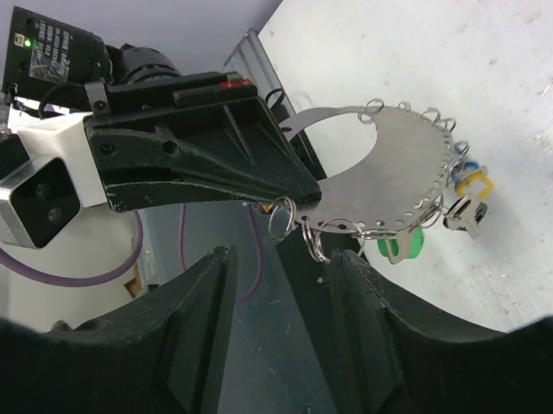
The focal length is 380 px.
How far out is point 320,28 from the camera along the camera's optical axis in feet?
1.864

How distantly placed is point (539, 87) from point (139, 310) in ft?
1.340

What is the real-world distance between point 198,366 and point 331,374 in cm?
43.6

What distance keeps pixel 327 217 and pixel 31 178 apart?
158mm

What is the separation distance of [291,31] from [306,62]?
76 mm

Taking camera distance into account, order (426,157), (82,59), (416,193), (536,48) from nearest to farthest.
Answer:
1. (416,193)
2. (426,157)
3. (82,59)
4. (536,48)

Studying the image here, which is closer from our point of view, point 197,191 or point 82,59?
point 197,191

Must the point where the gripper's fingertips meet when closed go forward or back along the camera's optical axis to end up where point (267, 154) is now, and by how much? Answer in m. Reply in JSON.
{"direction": "forward", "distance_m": 0.061}

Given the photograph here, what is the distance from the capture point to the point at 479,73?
0.388 metres

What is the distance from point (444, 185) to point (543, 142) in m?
0.208

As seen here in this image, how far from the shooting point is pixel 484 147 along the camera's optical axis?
37.7cm

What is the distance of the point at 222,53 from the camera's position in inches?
28.49

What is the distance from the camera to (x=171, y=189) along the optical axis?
218mm

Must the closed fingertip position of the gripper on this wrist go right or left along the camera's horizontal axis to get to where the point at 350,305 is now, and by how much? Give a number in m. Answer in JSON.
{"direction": "right", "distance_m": 0.019}

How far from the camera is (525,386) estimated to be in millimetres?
36

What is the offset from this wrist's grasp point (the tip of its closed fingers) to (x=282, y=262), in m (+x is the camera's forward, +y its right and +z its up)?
(0.423, 0.006, -0.067)

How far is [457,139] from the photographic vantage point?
1.306ft

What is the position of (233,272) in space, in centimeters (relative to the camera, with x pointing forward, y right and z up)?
(15.1, -1.7, -2.6)

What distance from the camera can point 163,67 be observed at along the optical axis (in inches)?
10.60

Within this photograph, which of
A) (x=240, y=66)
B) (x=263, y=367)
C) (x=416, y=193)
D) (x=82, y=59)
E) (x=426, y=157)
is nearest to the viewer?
(x=416, y=193)

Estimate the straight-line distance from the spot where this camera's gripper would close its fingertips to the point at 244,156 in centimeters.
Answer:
7.7

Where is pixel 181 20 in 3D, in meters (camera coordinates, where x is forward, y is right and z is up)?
(0.637, -0.161, 0.317)

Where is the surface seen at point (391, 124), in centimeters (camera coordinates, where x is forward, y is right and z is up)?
(25.9, 8.1, 5.8)

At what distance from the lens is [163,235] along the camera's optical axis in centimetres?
86.0

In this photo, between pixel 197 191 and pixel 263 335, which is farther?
pixel 263 335

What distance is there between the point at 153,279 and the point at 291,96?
21.01 inches

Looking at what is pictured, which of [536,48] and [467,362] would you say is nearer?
[467,362]
